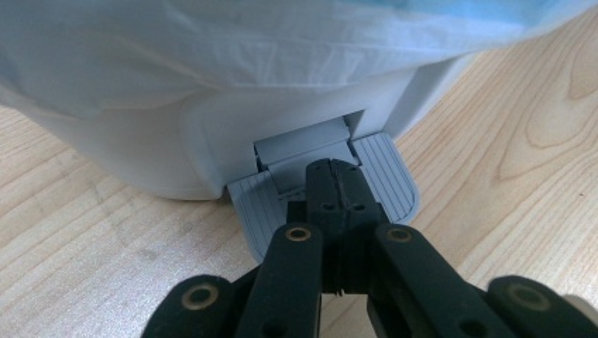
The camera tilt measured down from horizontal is 65 degrees.
